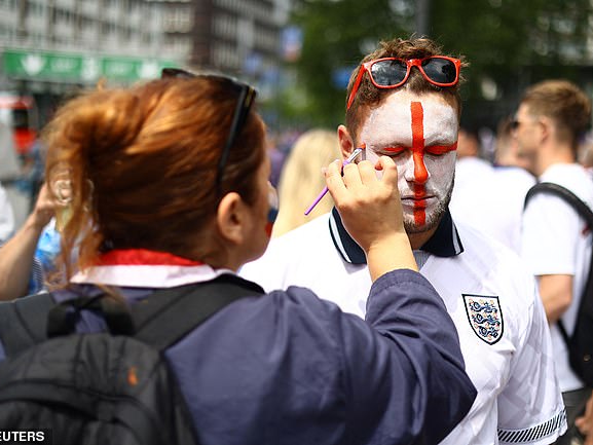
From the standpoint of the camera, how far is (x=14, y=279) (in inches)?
135

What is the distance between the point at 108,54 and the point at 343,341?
30.4 m

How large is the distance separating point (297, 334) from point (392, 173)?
42 cm

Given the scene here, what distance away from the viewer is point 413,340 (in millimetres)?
1450

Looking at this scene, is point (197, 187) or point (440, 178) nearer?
point (197, 187)

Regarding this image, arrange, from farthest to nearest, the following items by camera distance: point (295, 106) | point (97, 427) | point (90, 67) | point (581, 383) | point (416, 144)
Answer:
1. point (295, 106)
2. point (90, 67)
3. point (581, 383)
4. point (416, 144)
5. point (97, 427)

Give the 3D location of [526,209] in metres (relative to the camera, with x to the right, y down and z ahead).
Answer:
(0.98, -0.06, 3.58)

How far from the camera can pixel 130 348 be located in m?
1.30

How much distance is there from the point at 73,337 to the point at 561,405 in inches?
59.9

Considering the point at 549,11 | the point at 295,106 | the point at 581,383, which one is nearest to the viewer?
the point at 581,383

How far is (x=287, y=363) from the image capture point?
4.44 feet

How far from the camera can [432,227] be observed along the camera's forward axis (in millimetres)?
2164

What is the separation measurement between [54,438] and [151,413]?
0.15m

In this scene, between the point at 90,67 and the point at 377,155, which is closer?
the point at 377,155

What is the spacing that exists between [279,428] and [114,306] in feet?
1.08

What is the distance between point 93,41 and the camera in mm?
63903

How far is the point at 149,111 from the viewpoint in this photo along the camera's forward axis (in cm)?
140

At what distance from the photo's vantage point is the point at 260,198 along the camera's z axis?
151cm

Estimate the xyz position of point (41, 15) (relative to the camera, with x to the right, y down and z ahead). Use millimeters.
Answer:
(-12745, -10330, 41883)

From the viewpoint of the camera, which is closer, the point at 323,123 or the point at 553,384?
the point at 553,384

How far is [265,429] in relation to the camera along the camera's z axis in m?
1.35

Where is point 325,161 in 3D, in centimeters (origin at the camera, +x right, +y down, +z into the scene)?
(17, -35, 488)

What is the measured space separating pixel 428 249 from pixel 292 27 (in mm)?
39925
